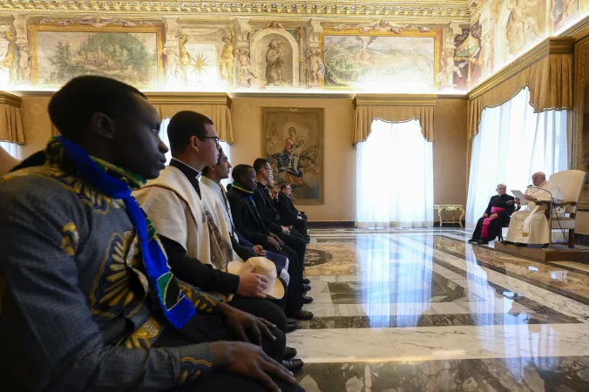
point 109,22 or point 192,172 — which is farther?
point 109,22

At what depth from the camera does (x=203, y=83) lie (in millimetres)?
8914

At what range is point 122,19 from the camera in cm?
875

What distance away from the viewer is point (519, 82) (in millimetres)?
6598

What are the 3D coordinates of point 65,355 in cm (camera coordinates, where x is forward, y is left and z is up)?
(59, 44, -31)

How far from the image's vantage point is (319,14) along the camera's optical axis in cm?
877

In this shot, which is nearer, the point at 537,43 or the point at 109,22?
the point at 537,43

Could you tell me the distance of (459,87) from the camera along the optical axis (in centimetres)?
899

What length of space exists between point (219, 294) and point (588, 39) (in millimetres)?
7359

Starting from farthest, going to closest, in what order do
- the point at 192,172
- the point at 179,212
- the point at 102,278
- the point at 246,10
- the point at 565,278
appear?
the point at 246,10, the point at 565,278, the point at 192,172, the point at 179,212, the point at 102,278

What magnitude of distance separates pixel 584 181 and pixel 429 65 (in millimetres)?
5326

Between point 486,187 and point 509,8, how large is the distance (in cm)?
422

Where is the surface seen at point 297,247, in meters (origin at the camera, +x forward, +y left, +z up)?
(3.17, -0.03, -0.53)

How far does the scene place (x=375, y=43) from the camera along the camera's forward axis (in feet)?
29.6

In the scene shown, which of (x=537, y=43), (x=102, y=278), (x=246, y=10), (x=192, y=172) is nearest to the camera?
(x=102, y=278)

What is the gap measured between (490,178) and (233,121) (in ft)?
23.1

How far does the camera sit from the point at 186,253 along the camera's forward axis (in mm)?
1264

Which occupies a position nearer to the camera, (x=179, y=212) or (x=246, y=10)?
(x=179, y=212)

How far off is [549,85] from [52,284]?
7.63 m

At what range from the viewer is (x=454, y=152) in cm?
917

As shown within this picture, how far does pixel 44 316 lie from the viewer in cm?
56

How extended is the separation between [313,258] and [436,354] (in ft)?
9.52

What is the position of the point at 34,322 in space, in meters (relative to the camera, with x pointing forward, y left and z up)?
(0.56, 0.47, -0.23)
